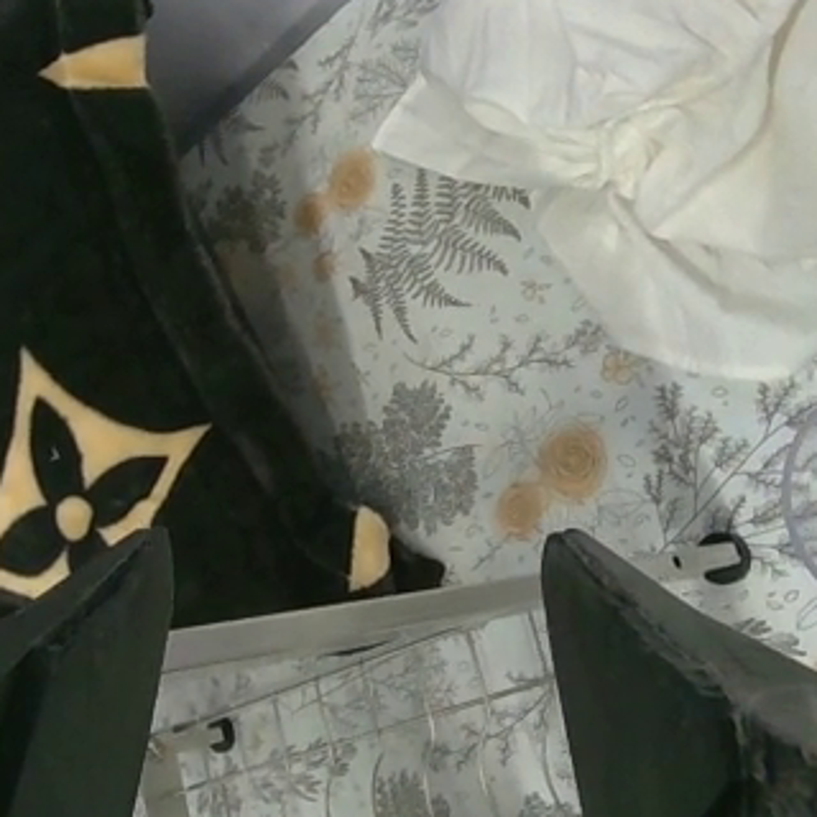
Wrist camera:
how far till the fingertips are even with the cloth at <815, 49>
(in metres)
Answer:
0.255 metres.
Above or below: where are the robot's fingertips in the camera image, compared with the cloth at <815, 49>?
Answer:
Below.
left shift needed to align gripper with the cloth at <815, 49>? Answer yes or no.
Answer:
No.
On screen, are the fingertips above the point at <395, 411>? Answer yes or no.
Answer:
No.
